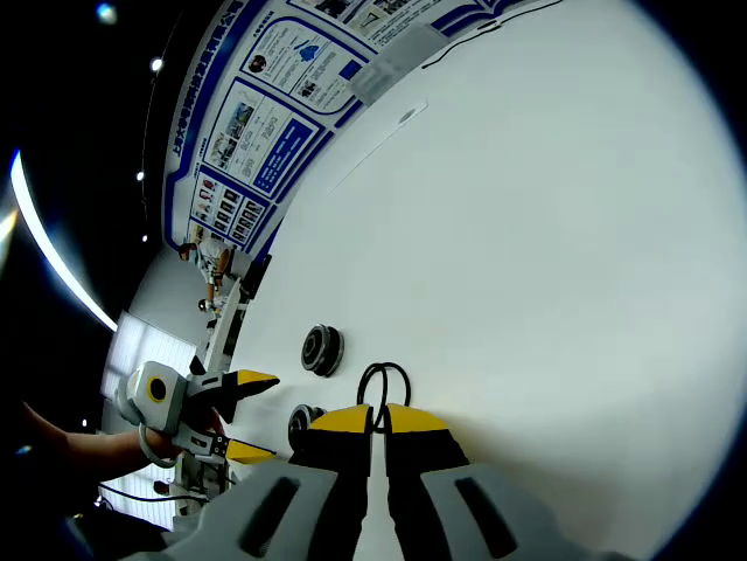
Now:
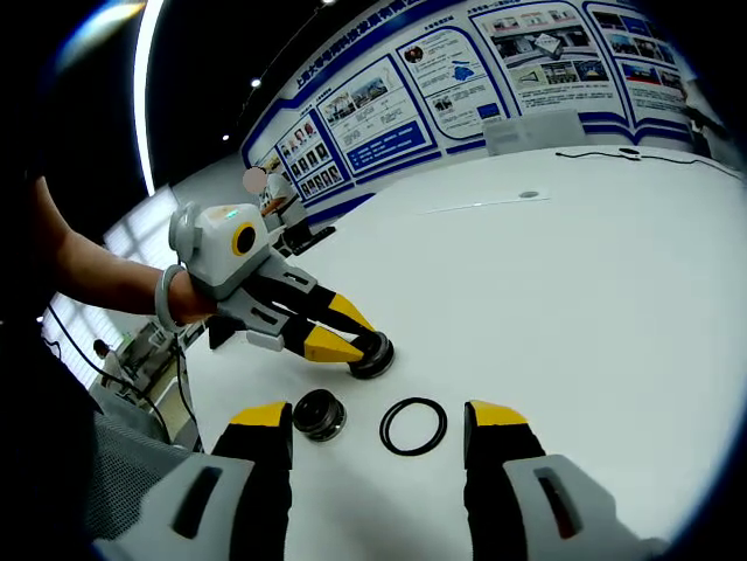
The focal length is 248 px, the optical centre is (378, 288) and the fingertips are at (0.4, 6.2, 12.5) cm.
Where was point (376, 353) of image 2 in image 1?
[320, 349]
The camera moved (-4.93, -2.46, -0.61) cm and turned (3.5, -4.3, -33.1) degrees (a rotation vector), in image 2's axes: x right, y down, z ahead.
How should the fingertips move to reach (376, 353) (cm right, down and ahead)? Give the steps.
Match in image 1: (320, 349)
Lens distortion: small
Corrected for the turn = (320, 349) rotated by (-3.5, 4.3, 33.1) degrees = (310, 327)
Disparity in x = 310 - 376 = -66 px
Pixels from centre = 310 - 378 = -68 px
Depth = (focal length * move right - pixels from centre * move ahead) / disparity = (248 * (-4.93) - (-68) * (-0.61)) / (-66) = (-1222.64 - 41.48) / (-66) = -1264.12 / (-66) = 19.2 cm
Right of the camera = (x - centre x) * depth / focal length = (376 - 378) * 19.2 / 248 = -0.2 cm
Down from the camera = (y - centre y) * depth / focal length = (353 - 288) * 19.2 / 248 = 5.0 cm
Offset = (right, down, depth) - fingertips = (-0.2, 5.0, 19.2) - (0.4, 6.2, 12.5) = (-0.6, -1.2, 6.7) cm
Between the fingers? no
